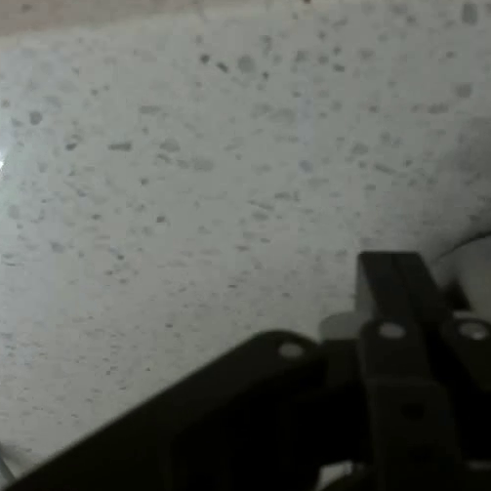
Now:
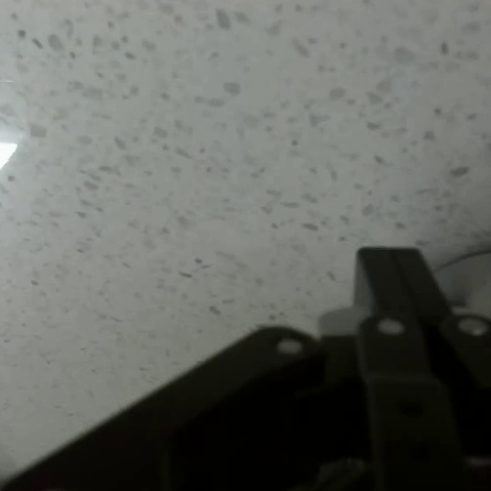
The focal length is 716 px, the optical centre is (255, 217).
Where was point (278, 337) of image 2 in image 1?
on the gripper
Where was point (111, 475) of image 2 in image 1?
on the gripper
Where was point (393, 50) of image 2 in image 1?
out of view
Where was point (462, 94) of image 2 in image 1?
out of view
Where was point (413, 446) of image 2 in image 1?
on the gripper
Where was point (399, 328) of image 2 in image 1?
on the gripper
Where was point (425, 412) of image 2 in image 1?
on the gripper
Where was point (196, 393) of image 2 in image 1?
on the gripper
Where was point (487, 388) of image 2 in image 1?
on the gripper
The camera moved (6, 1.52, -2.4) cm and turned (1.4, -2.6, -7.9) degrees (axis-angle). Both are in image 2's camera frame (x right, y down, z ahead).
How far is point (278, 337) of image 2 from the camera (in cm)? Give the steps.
Same point in image 1: it moves with the camera, so can't triangulate
Estimated depth: about 12.1 cm
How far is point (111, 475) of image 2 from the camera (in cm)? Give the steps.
Same point in image 1: it moves with the camera, so can't triangulate
Estimated depth: about 9.0 cm
